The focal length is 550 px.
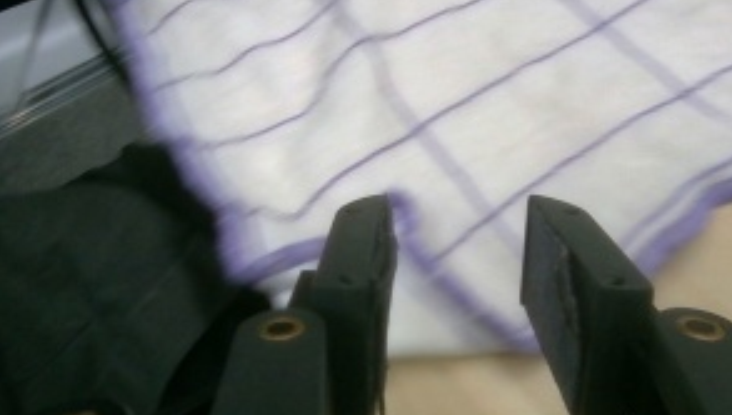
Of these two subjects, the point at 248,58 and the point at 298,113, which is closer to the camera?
the point at 298,113

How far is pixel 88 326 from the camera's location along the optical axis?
0.289m

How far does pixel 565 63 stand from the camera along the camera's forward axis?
208mm

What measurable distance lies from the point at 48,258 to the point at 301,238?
20.0cm

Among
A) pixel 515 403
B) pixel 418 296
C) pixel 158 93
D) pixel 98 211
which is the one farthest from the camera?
pixel 98 211

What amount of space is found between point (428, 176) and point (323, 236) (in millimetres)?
42

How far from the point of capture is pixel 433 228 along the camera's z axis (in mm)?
182

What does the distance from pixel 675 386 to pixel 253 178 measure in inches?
6.69

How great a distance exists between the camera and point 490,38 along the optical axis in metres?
0.221

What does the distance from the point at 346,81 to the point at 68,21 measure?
4.664 feet

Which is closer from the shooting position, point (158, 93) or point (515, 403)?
point (515, 403)

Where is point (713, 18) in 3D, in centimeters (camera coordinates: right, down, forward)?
(14.0, -7.6, 20.7)

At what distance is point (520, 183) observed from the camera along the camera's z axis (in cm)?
18.4

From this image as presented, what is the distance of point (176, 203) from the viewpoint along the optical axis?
32.9 cm

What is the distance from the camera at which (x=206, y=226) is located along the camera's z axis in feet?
1.048

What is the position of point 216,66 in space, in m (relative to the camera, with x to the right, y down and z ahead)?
(-0.065, -0.062, 0.242)

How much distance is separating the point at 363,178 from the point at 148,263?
16.3 centimetres

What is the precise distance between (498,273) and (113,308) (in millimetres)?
214

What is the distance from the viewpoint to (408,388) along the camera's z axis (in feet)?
0.513

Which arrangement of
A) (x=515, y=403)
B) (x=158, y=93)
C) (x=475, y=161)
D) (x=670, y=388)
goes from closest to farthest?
(x=670, y=388)
(x=515, y=403)
(x=475, y=161)
(x=158, y=93)

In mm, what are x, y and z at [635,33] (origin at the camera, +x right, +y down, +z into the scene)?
(108, -70, 209)

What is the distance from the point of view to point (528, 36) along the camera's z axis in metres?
0.219

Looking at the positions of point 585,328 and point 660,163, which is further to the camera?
point 660,163
